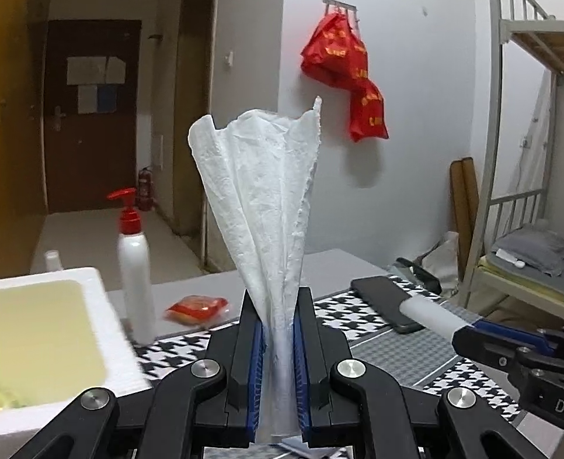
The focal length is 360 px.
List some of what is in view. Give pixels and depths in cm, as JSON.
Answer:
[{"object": "white paper towel", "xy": [267, 207], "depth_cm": 11.8}, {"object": "houndstooth-covered table", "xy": [396, 351], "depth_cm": 44.5}, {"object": "red packet", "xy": [197, 309], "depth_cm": 48.8}, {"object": "pump bottle", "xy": [133, 266], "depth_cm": 39.4}]

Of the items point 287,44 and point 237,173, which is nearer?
point 237,173

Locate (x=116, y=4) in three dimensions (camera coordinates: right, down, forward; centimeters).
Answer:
(-175.0, -233.6, 295.3)

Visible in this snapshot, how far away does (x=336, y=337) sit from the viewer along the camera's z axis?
95mm

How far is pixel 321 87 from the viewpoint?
150.3 cm

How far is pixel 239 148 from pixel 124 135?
12.665 feet

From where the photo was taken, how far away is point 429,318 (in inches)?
8.52

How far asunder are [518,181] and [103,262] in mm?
2922

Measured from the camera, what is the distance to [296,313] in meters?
0.108

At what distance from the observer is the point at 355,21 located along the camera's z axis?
4.893 ft

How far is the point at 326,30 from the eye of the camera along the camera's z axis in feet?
4.453

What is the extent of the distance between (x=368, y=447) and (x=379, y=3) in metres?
1.956

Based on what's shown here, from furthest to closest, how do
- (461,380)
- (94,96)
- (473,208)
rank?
1. (94,96)
2. (473,208)
3. (461,380)

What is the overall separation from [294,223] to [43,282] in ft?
0.767

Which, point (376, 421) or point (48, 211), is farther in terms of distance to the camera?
point (48, 211)

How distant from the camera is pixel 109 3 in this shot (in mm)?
2909

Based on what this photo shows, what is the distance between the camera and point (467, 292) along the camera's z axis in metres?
1.452

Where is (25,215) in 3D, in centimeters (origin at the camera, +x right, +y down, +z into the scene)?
(-183.6, -6.9, 210.9)
